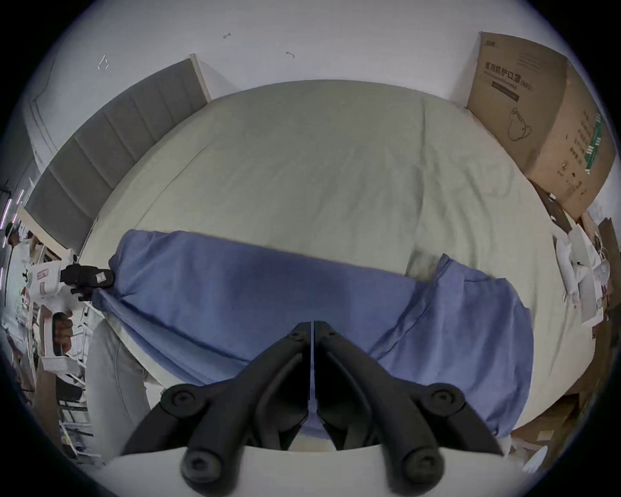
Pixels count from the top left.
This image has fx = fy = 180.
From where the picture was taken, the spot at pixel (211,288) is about 19 centimeters away.
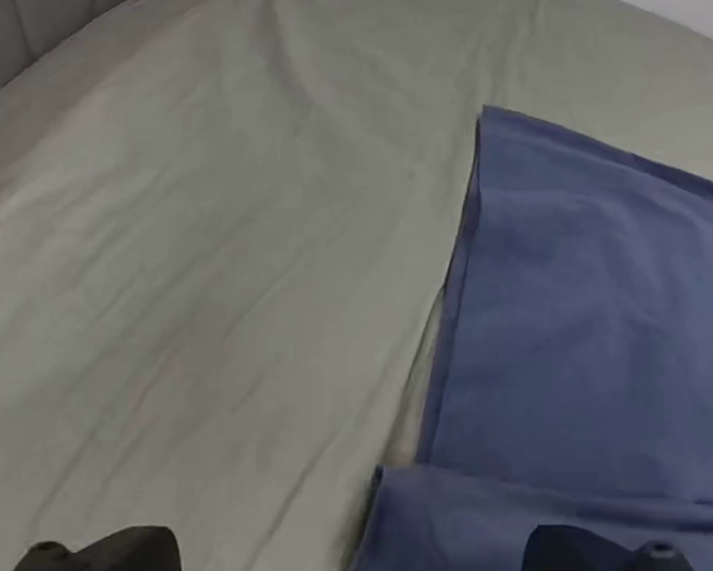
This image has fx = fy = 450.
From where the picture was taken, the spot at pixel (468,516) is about 15 centimeters away.
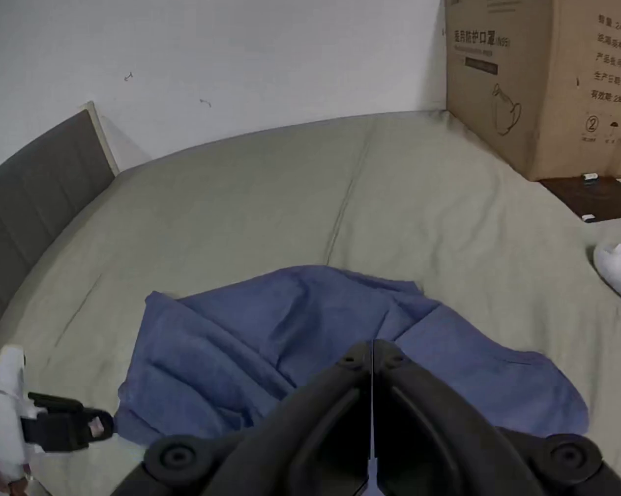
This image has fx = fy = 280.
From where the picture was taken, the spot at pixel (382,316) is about 31 centimeters away.
